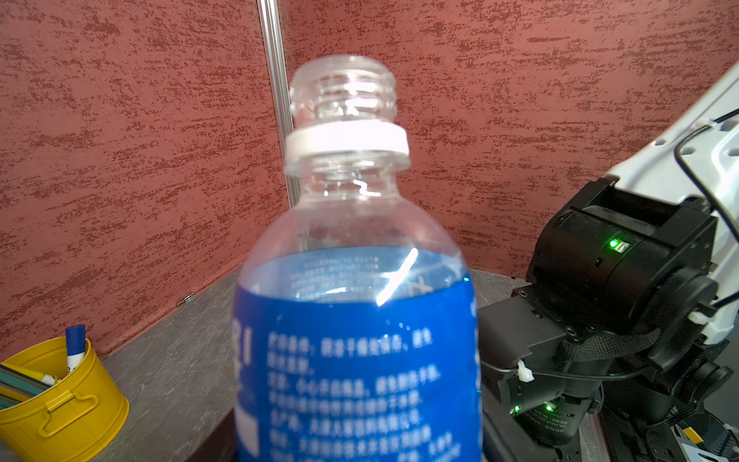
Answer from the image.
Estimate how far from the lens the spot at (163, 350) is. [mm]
~449mm
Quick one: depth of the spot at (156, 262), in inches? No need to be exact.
~20in
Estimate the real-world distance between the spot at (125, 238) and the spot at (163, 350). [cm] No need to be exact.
~20cm
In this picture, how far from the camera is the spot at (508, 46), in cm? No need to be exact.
~51cm
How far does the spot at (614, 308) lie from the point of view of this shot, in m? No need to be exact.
~0.16m
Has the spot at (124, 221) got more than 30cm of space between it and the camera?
yep
